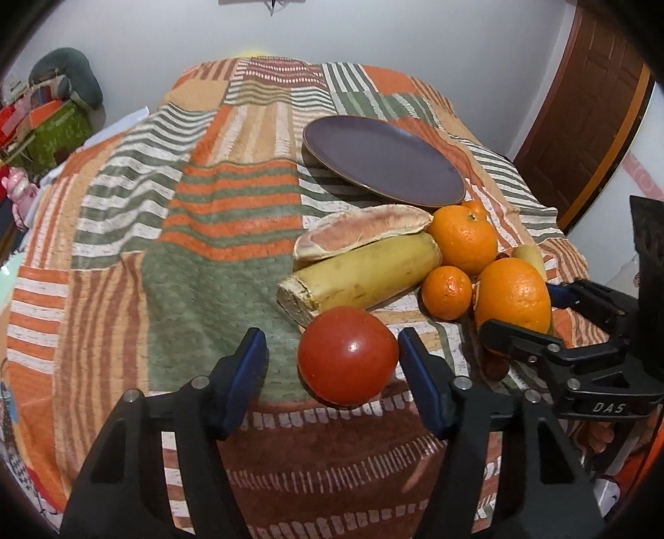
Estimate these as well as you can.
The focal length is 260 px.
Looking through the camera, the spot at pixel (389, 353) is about 10.1 centimeters away.
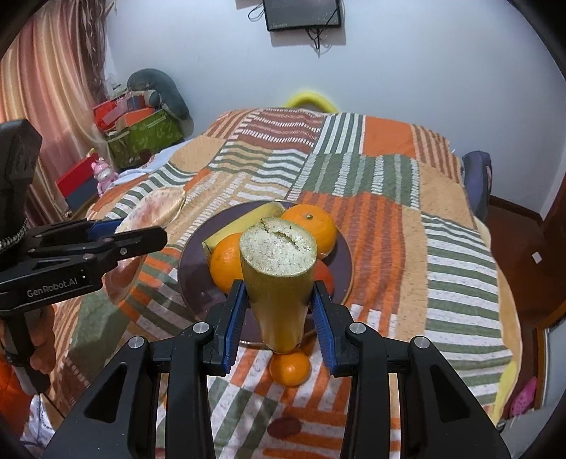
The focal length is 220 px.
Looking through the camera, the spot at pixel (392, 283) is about 20.6 centimeters away.
